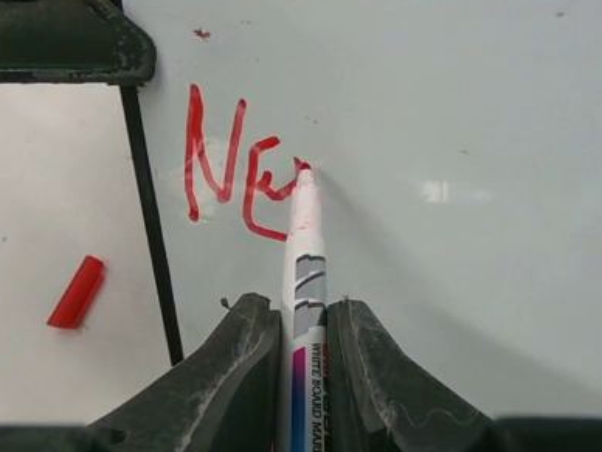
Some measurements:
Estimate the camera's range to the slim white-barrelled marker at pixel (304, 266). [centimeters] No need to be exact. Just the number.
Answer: 15
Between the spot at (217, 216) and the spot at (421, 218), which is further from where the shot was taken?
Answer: spot at (217, 216)
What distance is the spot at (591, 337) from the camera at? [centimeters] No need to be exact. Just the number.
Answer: 18
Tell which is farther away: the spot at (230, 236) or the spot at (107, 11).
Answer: spot at (230, 236)
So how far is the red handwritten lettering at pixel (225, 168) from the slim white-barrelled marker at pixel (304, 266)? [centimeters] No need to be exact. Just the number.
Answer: 7
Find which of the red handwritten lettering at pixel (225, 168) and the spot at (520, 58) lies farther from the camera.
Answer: red handwritten lettering at pixel (225, 168)
